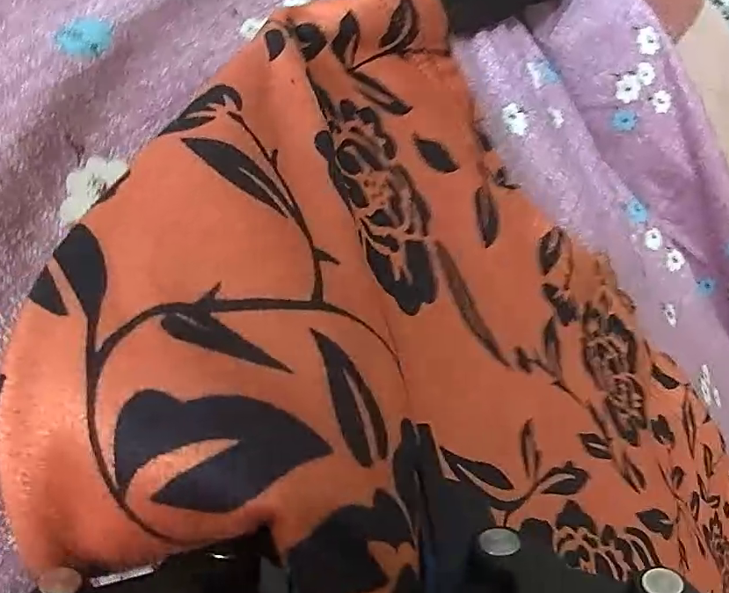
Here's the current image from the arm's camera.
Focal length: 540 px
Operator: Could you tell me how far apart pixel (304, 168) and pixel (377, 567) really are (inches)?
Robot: 3.6
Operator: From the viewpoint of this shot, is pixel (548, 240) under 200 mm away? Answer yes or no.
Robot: No.
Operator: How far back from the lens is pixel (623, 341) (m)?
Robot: 0.270
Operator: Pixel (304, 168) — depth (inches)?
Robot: 5.0
